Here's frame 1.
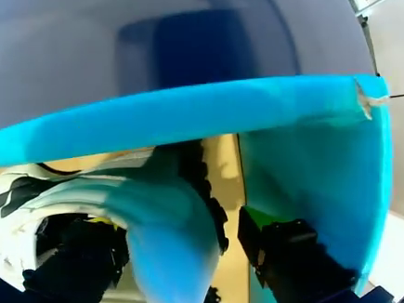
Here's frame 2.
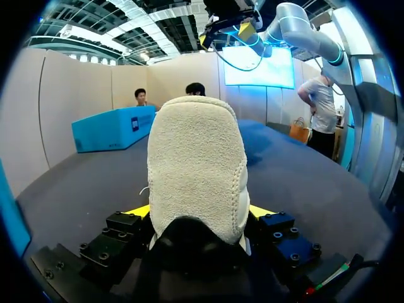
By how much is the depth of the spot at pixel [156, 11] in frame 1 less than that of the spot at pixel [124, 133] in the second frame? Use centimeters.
25.4
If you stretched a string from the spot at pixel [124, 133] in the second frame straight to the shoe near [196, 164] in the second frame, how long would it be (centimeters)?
42.0
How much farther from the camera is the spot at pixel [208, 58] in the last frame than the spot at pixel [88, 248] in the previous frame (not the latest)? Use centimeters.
186.4
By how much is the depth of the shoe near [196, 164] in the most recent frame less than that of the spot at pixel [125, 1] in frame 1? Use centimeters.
6.2
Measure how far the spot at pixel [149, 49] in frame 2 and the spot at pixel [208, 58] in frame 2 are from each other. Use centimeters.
344.4
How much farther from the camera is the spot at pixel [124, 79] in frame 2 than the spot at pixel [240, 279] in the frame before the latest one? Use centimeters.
177.0
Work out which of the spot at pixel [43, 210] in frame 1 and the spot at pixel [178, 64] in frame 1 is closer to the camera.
spot at pixel [43, 210] in frame 1
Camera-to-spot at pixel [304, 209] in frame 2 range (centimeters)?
12.8
